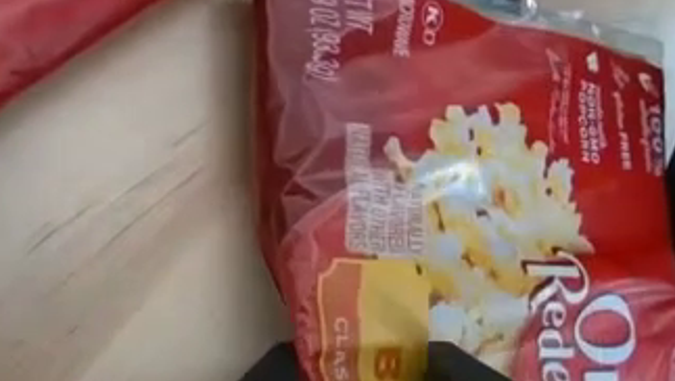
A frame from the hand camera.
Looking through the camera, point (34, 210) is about 8.7 centimetres away.
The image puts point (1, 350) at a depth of 8.1 centimetres.
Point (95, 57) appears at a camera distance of 9.7 centimetres.
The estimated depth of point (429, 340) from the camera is 9.8 centimetres.
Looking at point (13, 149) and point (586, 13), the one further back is point (586, 13).
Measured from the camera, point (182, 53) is 10.4 centimetres away.
